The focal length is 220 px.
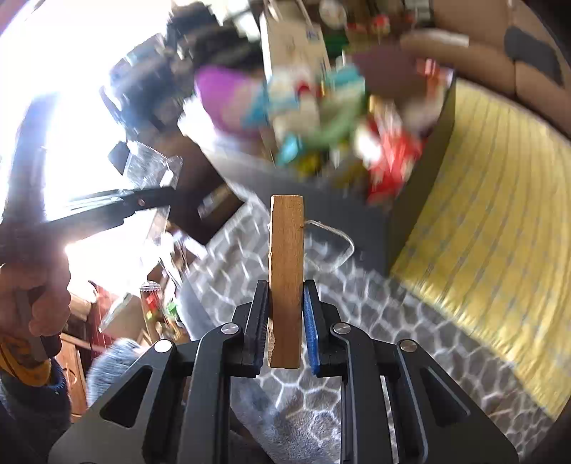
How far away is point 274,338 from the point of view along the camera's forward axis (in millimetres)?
104

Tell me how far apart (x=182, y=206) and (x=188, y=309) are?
1.900ft

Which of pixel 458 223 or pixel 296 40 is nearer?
pixel 458 223

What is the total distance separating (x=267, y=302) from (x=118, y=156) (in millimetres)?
743

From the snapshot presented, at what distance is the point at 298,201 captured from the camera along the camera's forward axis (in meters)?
0.116

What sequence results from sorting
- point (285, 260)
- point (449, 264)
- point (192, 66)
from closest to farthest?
point (285, 260)
point (449, 264)
point (192, 66)

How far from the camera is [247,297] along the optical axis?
284 millimetres

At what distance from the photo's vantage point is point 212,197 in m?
0.881

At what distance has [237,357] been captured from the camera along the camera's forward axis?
0.067m

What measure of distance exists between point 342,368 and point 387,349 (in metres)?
0.019

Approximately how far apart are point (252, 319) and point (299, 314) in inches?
1.13

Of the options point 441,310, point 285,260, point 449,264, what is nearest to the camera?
point 285,260

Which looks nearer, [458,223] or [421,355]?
[421,355]

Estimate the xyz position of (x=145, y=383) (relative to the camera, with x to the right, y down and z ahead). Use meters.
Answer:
(-0.047, 0.051, 0.049)

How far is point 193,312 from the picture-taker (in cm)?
30.4

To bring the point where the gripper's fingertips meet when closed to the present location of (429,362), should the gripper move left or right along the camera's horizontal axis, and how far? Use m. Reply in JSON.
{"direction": "right", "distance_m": 0.048}

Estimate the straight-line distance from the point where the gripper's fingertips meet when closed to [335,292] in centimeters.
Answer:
13.3

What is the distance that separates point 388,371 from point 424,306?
18.0 cm

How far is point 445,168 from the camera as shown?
0.872 ft

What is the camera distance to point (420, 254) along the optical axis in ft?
0.741

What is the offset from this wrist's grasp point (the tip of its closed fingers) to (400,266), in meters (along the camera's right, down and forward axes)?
(0.134, 0.006, 0.099)

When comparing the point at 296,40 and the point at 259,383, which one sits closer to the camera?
the point at 259,383

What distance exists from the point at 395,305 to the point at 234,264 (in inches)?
8.93

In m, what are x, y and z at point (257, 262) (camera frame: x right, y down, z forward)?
(-0.038, 0.046, 0.307)

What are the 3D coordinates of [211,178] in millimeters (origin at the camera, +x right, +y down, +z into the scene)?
(-284, -198, 815)

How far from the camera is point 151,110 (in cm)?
62.7

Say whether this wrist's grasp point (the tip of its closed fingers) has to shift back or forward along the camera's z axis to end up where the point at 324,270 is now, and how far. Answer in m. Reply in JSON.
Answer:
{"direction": "forward", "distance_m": 0.133}
